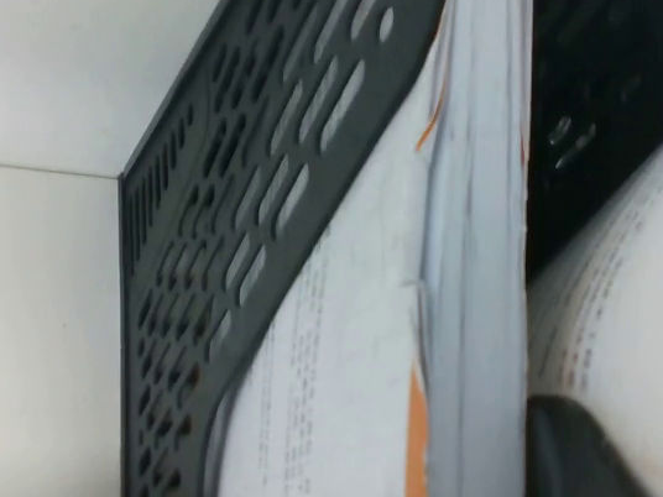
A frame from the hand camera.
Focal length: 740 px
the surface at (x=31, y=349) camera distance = 37.2 centimetres
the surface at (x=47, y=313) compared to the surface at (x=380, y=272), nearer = the surface at (x=380, y=272)
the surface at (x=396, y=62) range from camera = 14.9 centimetres
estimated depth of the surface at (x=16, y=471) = 34.8 centimetres
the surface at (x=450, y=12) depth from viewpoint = 13.6 centimetres
